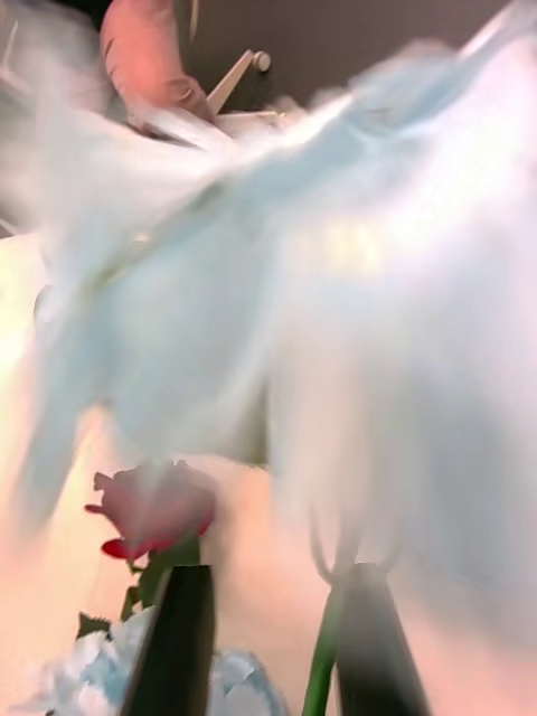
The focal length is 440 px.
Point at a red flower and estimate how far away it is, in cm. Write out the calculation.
Position in the image: (161, 523)
Opposite edges: (108, 517), (215, 502)
Size in the image = √((215 − 108)² + (517 − 502)²) = 108 px
Actual size ≈ 7.8 cm
Depth = focal length × actual size ÷ size in the image = 440 × 7.8 ÷ 108 = 31.8 cm
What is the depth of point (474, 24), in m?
1.183
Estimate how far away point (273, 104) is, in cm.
159.0
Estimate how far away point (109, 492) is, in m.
0.312
